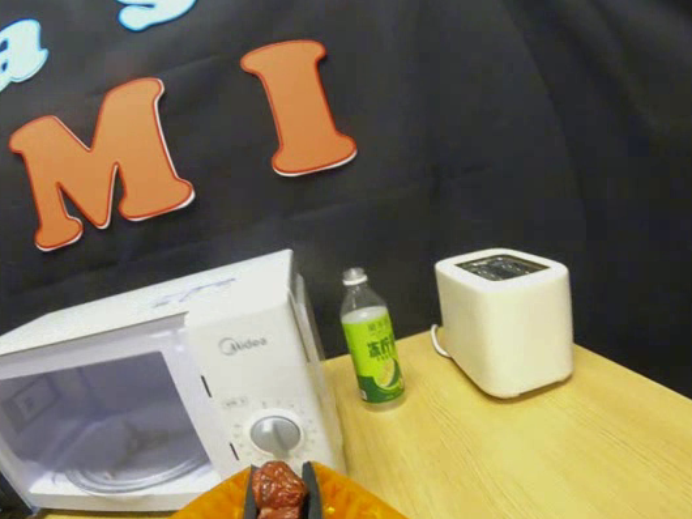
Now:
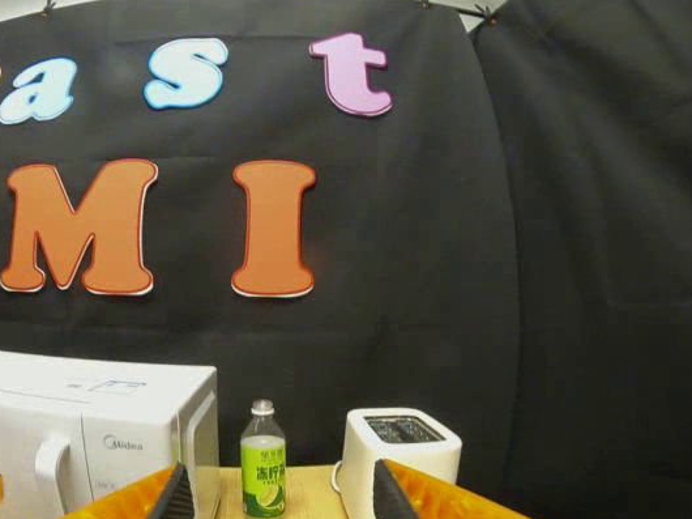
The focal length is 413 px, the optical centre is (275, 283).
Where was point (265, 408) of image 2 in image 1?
[357, 276]
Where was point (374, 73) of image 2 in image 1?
out of view
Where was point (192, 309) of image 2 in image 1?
[241, 205]
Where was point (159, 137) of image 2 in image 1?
[152, 54]
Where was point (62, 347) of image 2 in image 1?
[122, 286]
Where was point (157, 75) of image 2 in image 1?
[126, 2]
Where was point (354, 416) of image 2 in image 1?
[444, 266]
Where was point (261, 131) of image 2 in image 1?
[255, 20]
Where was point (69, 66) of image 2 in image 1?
[30, 24]
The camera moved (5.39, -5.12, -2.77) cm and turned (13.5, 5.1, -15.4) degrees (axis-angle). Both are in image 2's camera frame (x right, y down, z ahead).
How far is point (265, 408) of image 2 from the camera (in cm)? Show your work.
Same point in image 1: (357, 276)
Lens distortion: too large to triangulate
Depth by eye ≈ 51.3 cm
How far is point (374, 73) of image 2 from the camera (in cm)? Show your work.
Same point in image 1: out of view, so can't triangulate
Depth by eye ≈ 80.1 cm
